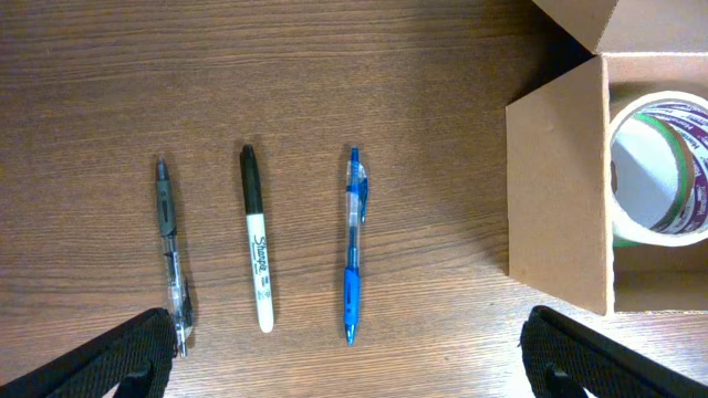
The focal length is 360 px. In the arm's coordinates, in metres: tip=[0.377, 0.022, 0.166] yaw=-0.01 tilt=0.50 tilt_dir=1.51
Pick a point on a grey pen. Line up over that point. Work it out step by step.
Grey pen: at (178, 289)
Going straight down, the gripper lands at: (347, 254)
Error right in the picture: about -0.123 m
Error up in the picture: about -0.026 m
Picture right, in the arm's axes = (cos(yaw), sin(yaw)) = (cos(-0.01), sin(-0.01)) = (1.000, -0.010)
Picture up, in the arm's axes = (-sin(yaw), cos(yaw)) = (0.010, 1.000)
Move = error right * picture right + error up * picture up = -0.123 * (1.000, -0.010) + (-0.026) * (0.010, 1.000) = (-0.123, -0.025) m
New position = tip + move = (0.377, 0.022) + (-0.123, -0.025) = (0.254, -0.003) m
Distance to move = sqrt((-0.123)^2 + (-0.025)^2) = 0.126 m
Lined up already (within 0.02 m)? 0.126 >= 0.02, so no
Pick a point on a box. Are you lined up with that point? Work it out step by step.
Box: at (645, 34)
Going straight down, the gripper lands at: (347, 254)
Error right in the picture: about 0.149 m
Error up in the picture: about 0.122 m
Picture right, in the arm's axes = (cos(yaw), sin(yaw)) = (cos(-0.01), sin(-0.01)) = (1.000, -0.010)
Picture up, in the arm's axes = (-sin(yaw), cos(yaw)) = (0.010, 1.000)
Move = error right * picture right + error up * picture up = 0.149 * (1.000, -0.010) + 0.122 * (0.010, 1.000) = (0.150, 0.121) m
New position = tip + move = (0.377, 0.022) + (0.150, 0.121) = (0.527, 0.143) m
Distance to move = sqrt(0.150^2 + 0.121^2) = 0.193 m
Lined up (within 0.02 m)? 0.193 >= 0.02, so no
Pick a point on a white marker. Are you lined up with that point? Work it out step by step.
White marker: at (249, 167)
Going straight down, the gripper lands at: (347, 254)
Error right in the picture: about -0.072 m
Error up in the picture: about 0.063 m
Picture right, in the arm's axes = (cos(yaw), sin(yaw)) = (cos(-0.01), sin(-0.01)) = (1.000, -0.010)
Picture up, in the arm's axes = (-sin(yaw), cos(yaw)) = (0.010, 1.000)
Move = error right * picture right + error up * picture up = -0.072 * (1.000, -0.010) + 0.063 * (0.010, 1.000) = (-0.071, 0.064) m
New position = tip + move = (0.377, 0.022) + (-0.071, 0.064) = (0.306, 0.086) m
Distance to move = sqrt((-0.071)^2 + 0.064^2) = 0.096 m
Lined up (within 0.02 m)? 0.096 >= 0.02, so no
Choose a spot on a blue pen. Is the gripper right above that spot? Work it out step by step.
Blue pen: at (357, 181)
Going straight down, the gripper lands at: (347, 254)
Error right in the picture: about 0.006 m
Error up in the picture: about 0.054 m
Picture right, in the arm's axes = (cos(yaw), sin(yaw)) = (cos(-0.01), sin(-0.01)) = (1.000, -0.010)
Picture up, in the arm's axes = (-sin(yaw), cos(yaw)) = (0.010, 1.000)
Move = error right * picture right + error up * picture up = 0.006 * (1.000, -0.010) + 0.054 * (0.010, 1.000) = (0.007, 0.054) m
New position = tip + move = (0.377, 0.022) + (0.007, 0.054) = (0.384, 0.076) m
Distance to move = sqrt(0.007^2 + 0.054^2) = 0.054 m
Lined up (within 0.02 m)? 0.054 >= 0.02, so no
